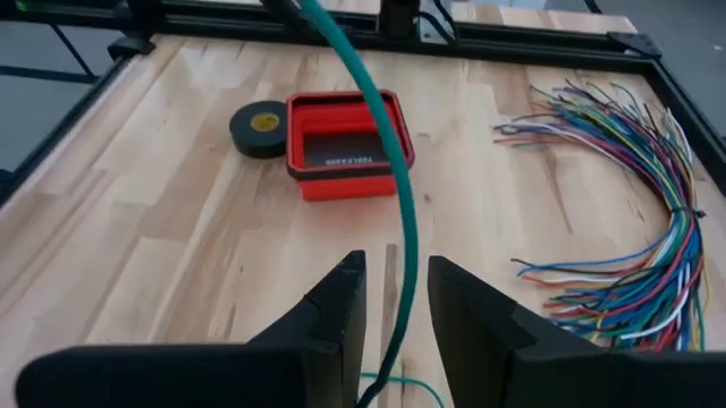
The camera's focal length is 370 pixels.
Prompt: Distance the end effector must still advance to draw even with the small black spool?
1: 12.2 inches 2: 44.6 inches 3: 23.3 inches
Response: 1: 12.2 inches

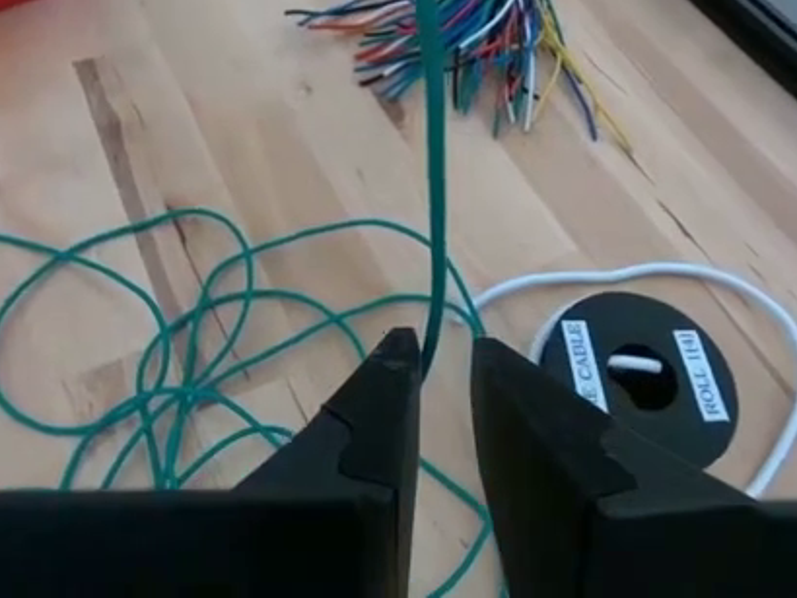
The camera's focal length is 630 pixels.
Prompt: Distance the end effector must still advance to draw even with the small black spool near 677,404?
1: 3.4 inches 2: 1.6 inches
Response: 1: 3.4 inches

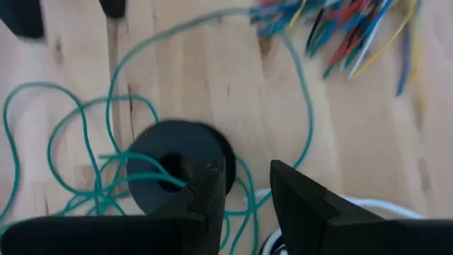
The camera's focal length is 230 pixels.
Prompt: Distance the end effector must still advance to draw even with the black two-flanged spool?
1: 2.0 inches 2: 1.3 inches
Response: 2: 1.3 inches

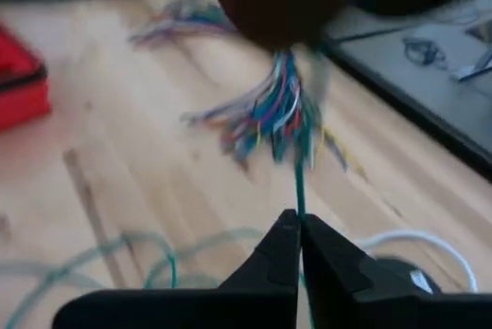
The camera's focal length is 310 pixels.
Prompt: Distance the end effector must still advance to draw even with the red box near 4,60?
1: 5.5 inches 2: 9.5 inches 3: 16.3 inches
Response: 2: 9.5 inches

